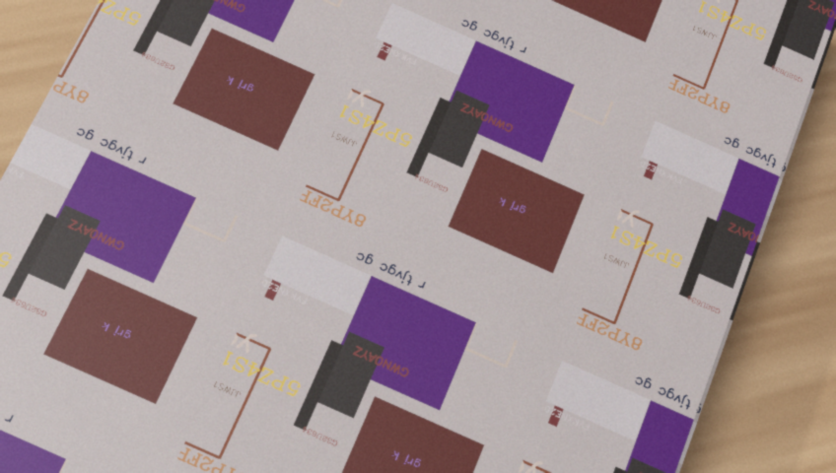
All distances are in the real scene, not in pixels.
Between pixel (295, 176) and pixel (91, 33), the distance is 5.6 centimetres.
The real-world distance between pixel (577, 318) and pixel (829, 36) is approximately 10.3 centimetres.
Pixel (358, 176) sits 51.4 centimetres from the camera.
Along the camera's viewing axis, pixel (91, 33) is 51.6 centimetres out.
